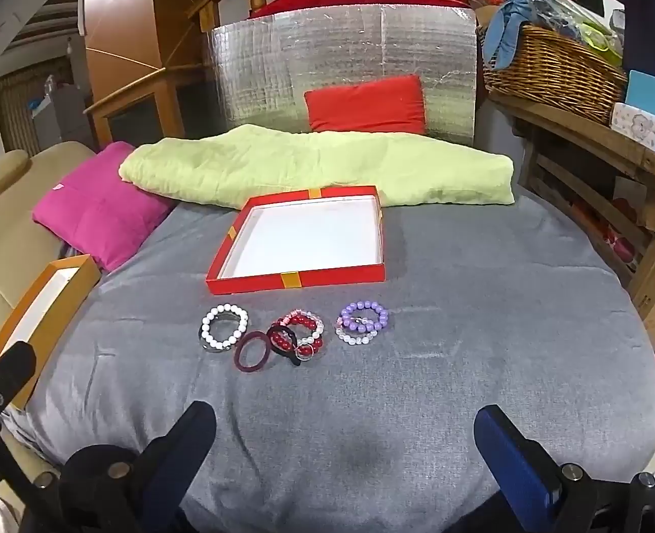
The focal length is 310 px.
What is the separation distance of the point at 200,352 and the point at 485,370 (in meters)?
0.339

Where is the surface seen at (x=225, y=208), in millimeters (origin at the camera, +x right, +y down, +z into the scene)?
(-240, -141, 701)

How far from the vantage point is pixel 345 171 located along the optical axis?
2.091 ft

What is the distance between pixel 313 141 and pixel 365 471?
807 mm

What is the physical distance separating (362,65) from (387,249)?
85.9cm

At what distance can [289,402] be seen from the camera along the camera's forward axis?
0.971ft

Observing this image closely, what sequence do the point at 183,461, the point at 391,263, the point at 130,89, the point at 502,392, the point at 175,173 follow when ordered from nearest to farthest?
the point at 183,461 < the point at 502,392 < the point at 391,263 < the point at 175,173 < the point at 130,89

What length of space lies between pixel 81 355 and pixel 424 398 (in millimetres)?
522

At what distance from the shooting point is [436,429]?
25.3cm

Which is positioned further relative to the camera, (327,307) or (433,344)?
(327,307)

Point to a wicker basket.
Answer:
(550, 78)

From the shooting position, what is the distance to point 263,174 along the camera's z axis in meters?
0.631

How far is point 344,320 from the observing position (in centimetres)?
36.2

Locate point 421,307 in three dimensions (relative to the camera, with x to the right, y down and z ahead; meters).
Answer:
(0.118, 0.049, 0.377)

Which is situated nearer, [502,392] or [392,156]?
[502,392]

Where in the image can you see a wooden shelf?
(605,148)

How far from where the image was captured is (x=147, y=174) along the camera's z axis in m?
0.616

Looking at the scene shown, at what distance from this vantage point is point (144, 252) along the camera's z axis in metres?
0.584

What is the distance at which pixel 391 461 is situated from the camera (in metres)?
0.241
